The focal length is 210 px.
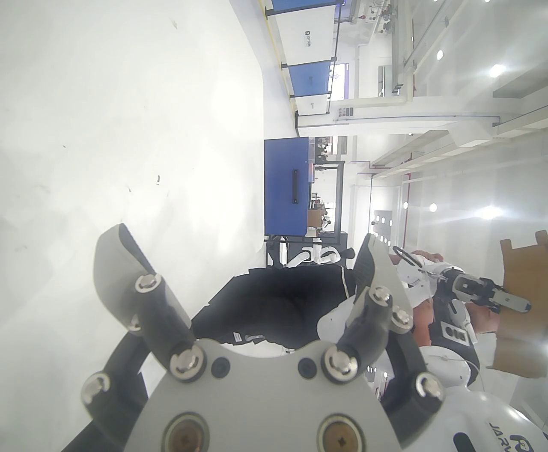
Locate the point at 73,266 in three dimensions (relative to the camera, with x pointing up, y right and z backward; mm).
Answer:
(-31, -149, -150)

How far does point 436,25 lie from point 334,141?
3.517m

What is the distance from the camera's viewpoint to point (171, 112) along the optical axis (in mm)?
256

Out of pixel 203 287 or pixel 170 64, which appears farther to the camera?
pixel 203 287

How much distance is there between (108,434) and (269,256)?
369.2 centimetres

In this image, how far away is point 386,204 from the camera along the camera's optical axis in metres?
7.104

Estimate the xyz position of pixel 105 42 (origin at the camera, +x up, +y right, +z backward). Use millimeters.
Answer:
(163, -143, -165)

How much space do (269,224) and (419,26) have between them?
23.037ft

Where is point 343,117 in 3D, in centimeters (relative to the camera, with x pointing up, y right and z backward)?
(306.8, 217.9, -571.7)

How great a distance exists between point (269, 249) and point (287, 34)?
3.749 metres

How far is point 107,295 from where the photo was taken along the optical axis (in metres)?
0.073

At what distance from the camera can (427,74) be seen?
4.974 meters

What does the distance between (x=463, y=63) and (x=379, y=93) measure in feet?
6.389

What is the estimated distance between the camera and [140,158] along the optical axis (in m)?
0.213

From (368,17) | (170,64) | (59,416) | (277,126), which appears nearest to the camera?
(59,416)

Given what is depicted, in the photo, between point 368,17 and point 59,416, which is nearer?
point 59,416

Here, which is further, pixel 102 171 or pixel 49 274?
pixel 102 171

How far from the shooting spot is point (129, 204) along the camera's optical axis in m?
0.201

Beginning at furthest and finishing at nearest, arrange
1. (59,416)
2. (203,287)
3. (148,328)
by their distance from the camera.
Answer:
(203,287) → (59,416) → (148,328)

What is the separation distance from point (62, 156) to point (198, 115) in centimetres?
21.6

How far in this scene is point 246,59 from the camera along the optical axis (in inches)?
20.00

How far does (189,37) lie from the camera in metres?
0.282

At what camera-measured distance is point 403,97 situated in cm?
512.3
